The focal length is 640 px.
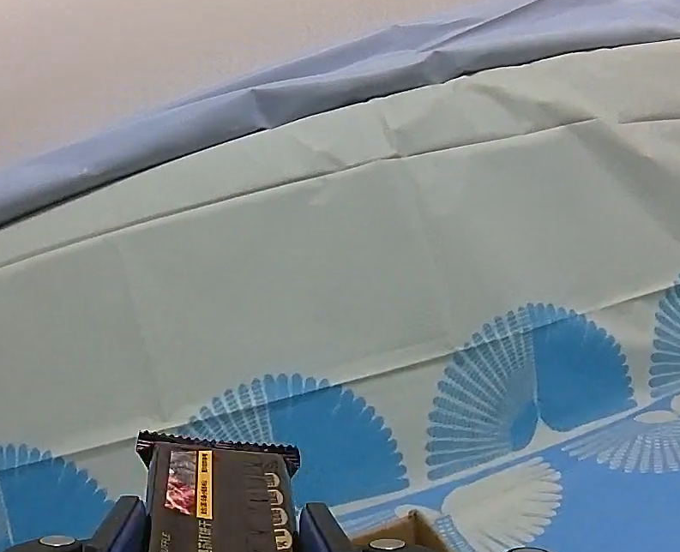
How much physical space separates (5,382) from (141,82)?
0.43m

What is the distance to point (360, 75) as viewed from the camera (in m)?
0.75

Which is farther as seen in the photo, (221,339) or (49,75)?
(49,75)

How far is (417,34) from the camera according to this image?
824 millimetres

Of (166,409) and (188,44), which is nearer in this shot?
(166,409)

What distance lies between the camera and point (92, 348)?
0.64 meters

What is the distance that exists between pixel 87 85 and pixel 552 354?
68.0 centimetres

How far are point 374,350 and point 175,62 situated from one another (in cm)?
46.6

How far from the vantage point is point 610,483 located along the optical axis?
1.924ft

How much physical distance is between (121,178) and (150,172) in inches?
1.39

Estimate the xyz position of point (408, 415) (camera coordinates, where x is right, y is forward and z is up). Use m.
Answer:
(0.076, 0.682, -0.148)

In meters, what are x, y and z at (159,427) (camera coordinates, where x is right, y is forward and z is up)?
(-0.188, 0.641, -0.158)

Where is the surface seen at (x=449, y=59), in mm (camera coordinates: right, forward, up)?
(144, 771, 273)

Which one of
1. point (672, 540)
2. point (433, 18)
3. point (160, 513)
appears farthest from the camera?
point (433, 18)

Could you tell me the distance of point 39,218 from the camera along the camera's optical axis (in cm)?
66.7

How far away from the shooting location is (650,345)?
0.73 m

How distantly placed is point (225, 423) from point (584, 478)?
0.39m

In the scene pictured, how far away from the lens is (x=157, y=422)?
642mm

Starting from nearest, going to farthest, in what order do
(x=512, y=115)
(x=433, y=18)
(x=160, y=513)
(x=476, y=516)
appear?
(x=160, y=513)
(x=476, y=516)
(x=512, y=115)
(x=433, y=18)

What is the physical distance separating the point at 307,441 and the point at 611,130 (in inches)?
21.22

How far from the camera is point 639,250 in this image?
2.435 ft

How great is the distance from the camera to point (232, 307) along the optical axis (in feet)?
2.20
